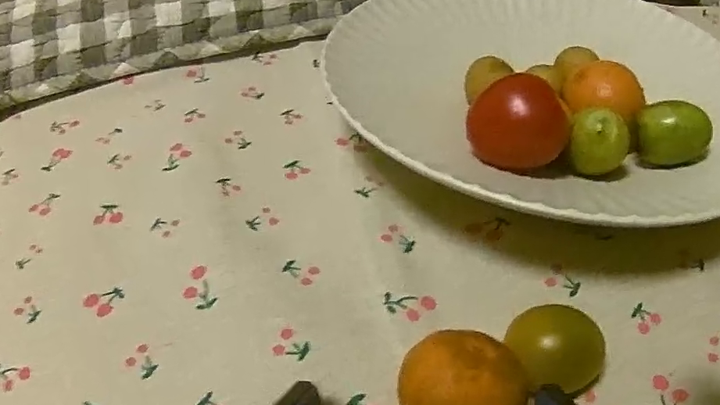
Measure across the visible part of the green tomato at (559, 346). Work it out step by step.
Physical span: about 3.1 cm
Opposite edges: (534, 307), (586, 390)
Span in the image = sqrt((586 - 534)^2 + (390 - 307)^2) = 98 px
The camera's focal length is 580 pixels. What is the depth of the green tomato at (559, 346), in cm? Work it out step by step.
Depth = focal length * physical span / span in the image = 580 * 3.1 / 98 = 18.3 cm
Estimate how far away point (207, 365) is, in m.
0.180
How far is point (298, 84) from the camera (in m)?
0.289
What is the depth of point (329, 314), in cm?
19.6
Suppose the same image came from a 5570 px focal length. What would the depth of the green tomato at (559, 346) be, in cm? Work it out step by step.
Depth = focal length * physical span / span in the image = 5570 * 3.1 / 98 = 176.2 cm
